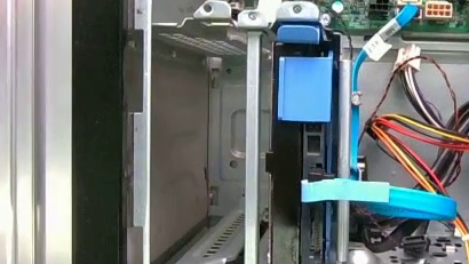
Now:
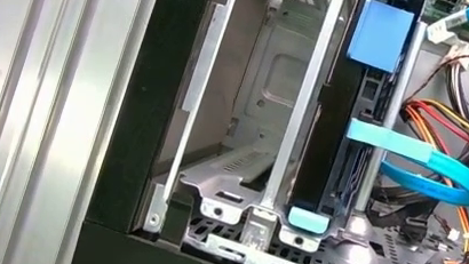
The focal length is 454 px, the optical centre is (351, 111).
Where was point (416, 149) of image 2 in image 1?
[374, 191]
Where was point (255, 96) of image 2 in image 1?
[226, 159]
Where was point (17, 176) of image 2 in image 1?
out of view
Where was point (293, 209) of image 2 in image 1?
out of view
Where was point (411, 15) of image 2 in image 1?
[329, 59]
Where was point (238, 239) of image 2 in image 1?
out of view
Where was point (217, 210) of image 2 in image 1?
out of view
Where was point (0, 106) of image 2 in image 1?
out of view
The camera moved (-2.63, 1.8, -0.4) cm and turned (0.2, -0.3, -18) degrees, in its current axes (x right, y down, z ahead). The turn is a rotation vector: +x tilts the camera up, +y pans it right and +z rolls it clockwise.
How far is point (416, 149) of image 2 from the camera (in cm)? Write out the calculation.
Same point in image 1: (374, 191)
Lens distortion: small
Without the rotation = (374, 191) rotated by (-0.2, 0.3, 18) degrees = (350, 196)
Disparity in x = 350 - 416 = -66 px
Pixels from centre = 350 - 351 = -1 px
Depth = (focal length * move right - pixels from centre * move ahead) / disparity = (454 * (-2.63) - (-1) * (-0.4)) / (-66) = (-1194.02 - 0.4) / (-66) = -1194.42 / (-66) = 18.1 cm
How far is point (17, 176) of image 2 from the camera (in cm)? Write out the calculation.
Same point in image 1: out of view, so can't triangulate
Depth ≈ 35.0 cm
